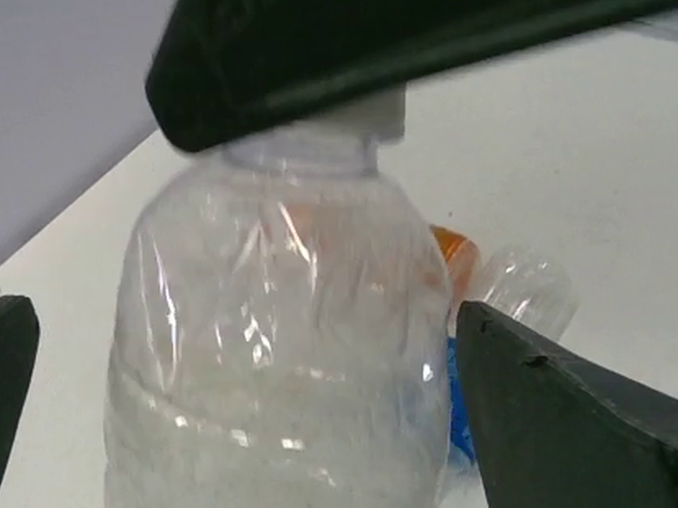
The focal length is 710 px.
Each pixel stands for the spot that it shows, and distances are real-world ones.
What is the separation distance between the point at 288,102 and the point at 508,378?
6.1 centimetres

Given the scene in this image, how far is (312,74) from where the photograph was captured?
0.089 m

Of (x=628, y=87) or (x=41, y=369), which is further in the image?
(x=628, y=87)

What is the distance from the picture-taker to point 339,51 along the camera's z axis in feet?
0.286

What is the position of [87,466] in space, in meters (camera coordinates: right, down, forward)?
(-0.201, 0.169, 0.549)

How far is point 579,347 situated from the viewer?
0.555m

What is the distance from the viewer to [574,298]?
0.581 metres

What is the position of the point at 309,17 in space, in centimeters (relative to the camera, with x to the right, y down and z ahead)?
(-0.4, -2.9, 8.5)

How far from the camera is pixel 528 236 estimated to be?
0.628m

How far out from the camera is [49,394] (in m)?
0.598

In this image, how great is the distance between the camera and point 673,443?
0.264ft

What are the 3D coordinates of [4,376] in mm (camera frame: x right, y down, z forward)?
(-64, 23, 129)

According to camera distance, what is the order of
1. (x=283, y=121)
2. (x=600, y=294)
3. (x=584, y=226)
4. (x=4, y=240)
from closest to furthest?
1. (x=283, y=121)
2. (x=600, y=294)
3. (x=584, y=226)
4. (x=4, y=240)

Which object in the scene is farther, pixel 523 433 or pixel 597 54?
pixel 597 54

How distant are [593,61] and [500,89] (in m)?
0.100

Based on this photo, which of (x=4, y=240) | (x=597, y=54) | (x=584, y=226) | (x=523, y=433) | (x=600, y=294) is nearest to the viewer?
(x=523, y=433)

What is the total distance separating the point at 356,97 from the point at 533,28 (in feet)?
0.072

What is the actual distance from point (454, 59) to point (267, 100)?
2.4cm

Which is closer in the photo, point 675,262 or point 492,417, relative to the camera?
point 492,417

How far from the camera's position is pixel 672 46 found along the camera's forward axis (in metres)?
0.753

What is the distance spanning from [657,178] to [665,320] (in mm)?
150

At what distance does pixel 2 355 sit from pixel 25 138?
624 millimetres

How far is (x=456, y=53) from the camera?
0.283ft
